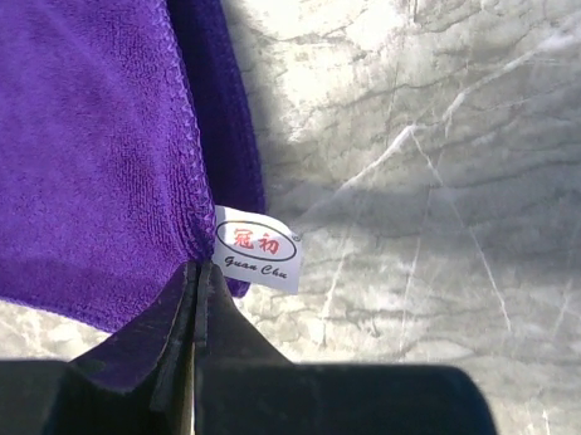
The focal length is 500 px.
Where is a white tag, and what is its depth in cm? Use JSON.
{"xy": [259, 250], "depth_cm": 14.5}
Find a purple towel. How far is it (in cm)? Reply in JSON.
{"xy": [19, 74], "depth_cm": 18.4}
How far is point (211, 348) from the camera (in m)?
0.083
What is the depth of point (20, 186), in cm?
20.8
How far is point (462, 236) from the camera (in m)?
0.141
